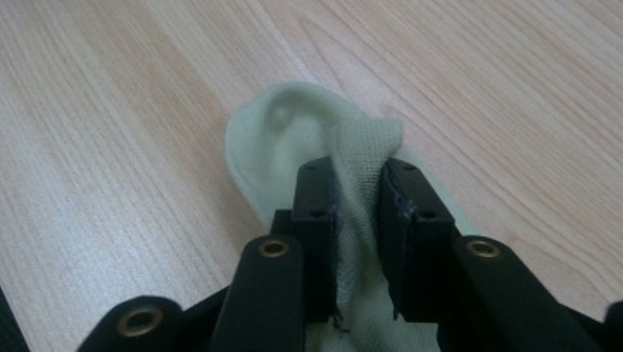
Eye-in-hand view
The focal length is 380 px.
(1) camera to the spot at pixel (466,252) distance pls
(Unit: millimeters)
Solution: The camera is 68 millimeters from the spot at pixel (466,252).
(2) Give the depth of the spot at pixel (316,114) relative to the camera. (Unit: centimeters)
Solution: About 11.1 centimeters from the camera.
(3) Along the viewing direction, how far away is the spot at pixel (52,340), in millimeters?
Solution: Depth: 99 millimeters.
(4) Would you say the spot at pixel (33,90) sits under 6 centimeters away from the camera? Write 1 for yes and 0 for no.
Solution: 0
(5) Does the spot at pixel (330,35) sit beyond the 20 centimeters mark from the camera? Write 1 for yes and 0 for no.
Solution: 0
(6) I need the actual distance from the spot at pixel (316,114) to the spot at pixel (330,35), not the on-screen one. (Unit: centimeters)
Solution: 5.0 centimeters
